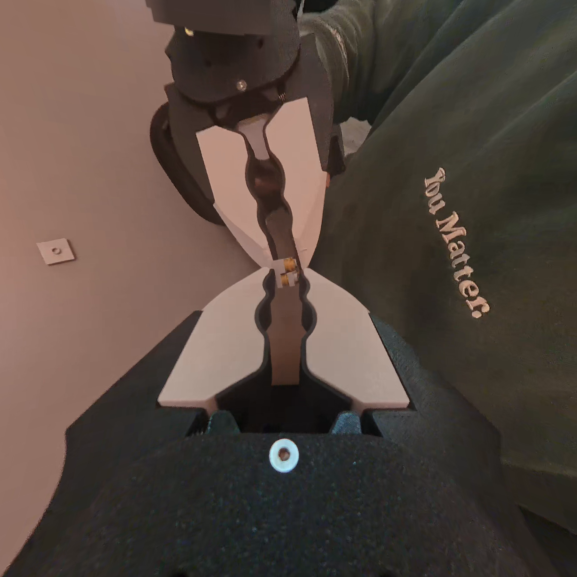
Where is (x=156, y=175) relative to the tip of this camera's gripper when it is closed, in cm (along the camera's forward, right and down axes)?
(7.5, -11.8, -9.3)

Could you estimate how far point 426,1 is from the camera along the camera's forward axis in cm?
23.5

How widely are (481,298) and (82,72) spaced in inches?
14.21

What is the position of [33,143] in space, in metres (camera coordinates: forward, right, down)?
(0.177, -0.187, -0.106)

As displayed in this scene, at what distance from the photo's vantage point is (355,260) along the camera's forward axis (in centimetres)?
25.0

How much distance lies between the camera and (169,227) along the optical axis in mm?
219

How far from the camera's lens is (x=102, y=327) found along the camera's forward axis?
186 millimetres

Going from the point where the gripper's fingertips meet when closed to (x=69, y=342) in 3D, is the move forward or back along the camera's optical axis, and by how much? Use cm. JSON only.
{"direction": "forward", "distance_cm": 3.1}

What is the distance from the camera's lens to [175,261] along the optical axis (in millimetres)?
219

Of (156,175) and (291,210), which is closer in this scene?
(291,210)

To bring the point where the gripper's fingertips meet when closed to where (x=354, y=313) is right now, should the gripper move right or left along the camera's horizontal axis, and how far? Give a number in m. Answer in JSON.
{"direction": "right", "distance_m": 0.027}

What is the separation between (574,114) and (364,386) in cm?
21.5

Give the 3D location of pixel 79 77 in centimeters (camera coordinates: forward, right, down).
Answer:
(19.7, -17.0, -17.1)

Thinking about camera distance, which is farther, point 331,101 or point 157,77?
point 157,77

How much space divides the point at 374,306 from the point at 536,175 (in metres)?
0.144

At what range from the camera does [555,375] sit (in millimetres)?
150

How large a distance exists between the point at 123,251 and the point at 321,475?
0.218 metres

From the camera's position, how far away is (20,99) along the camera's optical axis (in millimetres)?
176

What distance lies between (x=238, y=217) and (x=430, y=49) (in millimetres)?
252

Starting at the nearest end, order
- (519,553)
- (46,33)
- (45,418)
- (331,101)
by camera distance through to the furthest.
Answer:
(519,553)
(331,101)
(45,418)
(46,33)

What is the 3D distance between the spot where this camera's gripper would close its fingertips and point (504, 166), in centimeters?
17.3

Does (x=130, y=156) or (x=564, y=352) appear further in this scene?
(x=130, y=156)

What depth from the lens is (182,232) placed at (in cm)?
22.4

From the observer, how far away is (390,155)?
0.229 meters

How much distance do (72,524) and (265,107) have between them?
0.181m

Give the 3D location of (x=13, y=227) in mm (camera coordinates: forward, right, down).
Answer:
(167, -189, -42)

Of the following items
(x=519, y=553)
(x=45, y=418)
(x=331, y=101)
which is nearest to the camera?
(x=519, y=553)
